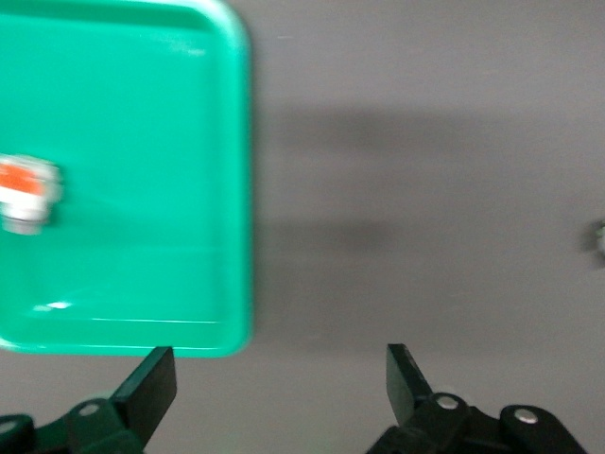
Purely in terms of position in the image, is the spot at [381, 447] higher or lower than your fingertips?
In the image, the spot at [381, 447] appears lower than the fingertips.
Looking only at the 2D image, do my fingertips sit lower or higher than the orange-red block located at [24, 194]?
The fingertips are lower in the 2D image.
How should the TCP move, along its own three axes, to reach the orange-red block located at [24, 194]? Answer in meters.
You'd move 0.222 m left, 0.080 m up and 0.142 m forward.
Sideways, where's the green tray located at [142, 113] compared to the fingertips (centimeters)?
Should be 12.5 cm left.
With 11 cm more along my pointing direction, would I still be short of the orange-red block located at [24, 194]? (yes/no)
Yes
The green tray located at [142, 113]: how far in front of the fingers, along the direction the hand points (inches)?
Roughly 5.9 in.
